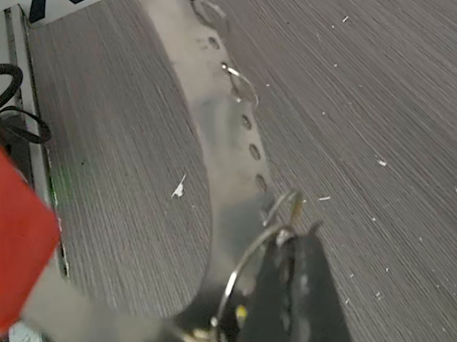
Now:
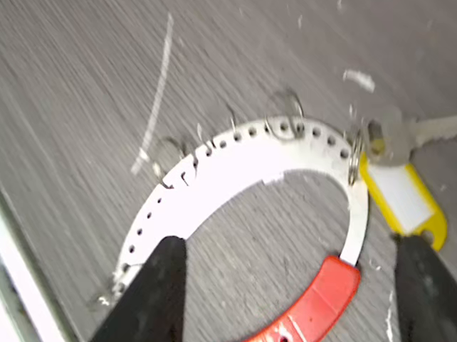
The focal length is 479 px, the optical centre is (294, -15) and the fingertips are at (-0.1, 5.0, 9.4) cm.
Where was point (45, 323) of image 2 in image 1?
out of view
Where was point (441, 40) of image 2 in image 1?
out of view
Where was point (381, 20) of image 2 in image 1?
[408, 316]
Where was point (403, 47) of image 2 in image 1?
out of view
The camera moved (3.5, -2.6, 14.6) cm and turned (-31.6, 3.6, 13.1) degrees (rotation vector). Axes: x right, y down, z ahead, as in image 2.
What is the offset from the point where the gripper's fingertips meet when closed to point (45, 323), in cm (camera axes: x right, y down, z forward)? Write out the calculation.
Match in image 1: out of view, so can't triangulate
Depth by eye ≈ 23.2 cm
Right of the camera ≈ -12.0 cm
Down from the camera ≈ 15.4 cm
From the fingertips = (right, down, depth) - fingertips = (-12.0, 15.4, 23.2) - (-0.1, 5.0, 9.4) = (-11.9, 10.4, 13.8) cm
Between the fingers? no
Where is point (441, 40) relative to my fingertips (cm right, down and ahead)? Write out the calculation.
Match in image 1: out of view, so can't triangulate
Depth by eye ≈ 23.0 cm
Right of the camera = (x - centre x) × depth / focal length = (441 - 294) × 23.0 / 479 = 7.1 cm
Down from the camera = (y - centre y) × depth / focal length = (40 - (-15)) × 23.0 / 479 = 2.6 cm
From the fingertips = (right, down, depth) - fingertips = (7.1, 2.6, 23.0) - (-0.1, 5.0, 9.4) = (7.2, -2.4, 13.6) cm
Between the fingers? no
